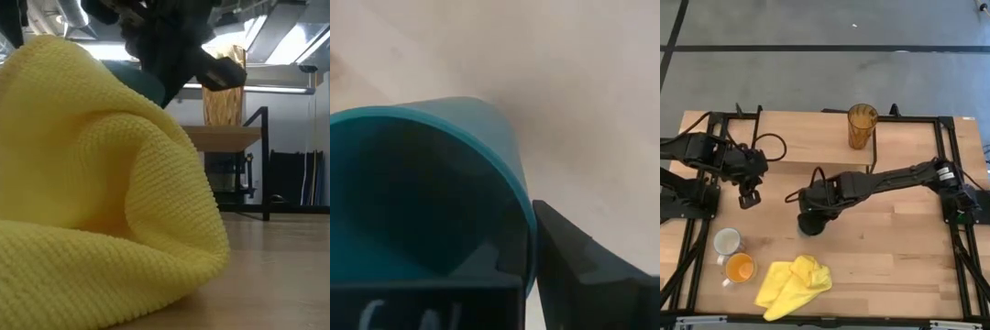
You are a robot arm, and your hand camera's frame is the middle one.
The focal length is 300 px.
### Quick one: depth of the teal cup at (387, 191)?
15.0 centimetres

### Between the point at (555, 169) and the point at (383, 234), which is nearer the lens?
the point at (383, 234)

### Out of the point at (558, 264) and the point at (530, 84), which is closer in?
the point at (558, 264)

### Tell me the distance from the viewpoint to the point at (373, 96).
24.1 centimetres

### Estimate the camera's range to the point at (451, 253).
14.7 centimetres

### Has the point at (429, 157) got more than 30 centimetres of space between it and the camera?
no

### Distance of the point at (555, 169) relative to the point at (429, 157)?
9.0 centimetres

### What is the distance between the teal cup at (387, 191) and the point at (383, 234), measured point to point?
2.2 centimetres

